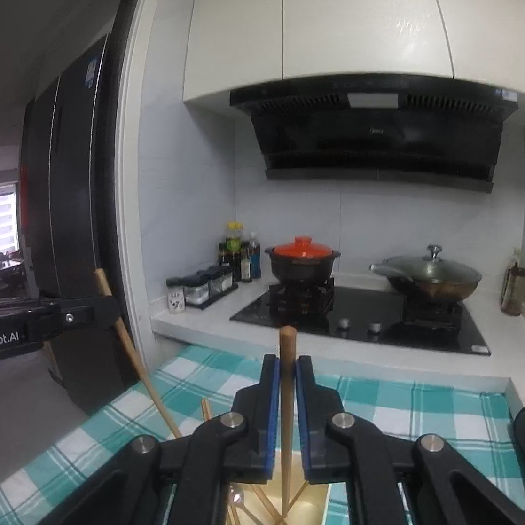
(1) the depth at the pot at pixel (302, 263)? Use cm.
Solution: 86.7 cm
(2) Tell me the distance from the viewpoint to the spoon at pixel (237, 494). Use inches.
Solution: 13.3 in
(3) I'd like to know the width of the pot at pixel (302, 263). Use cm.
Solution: 21.6 cm
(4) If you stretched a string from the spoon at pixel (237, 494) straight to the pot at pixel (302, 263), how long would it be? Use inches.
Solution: 25.9 in
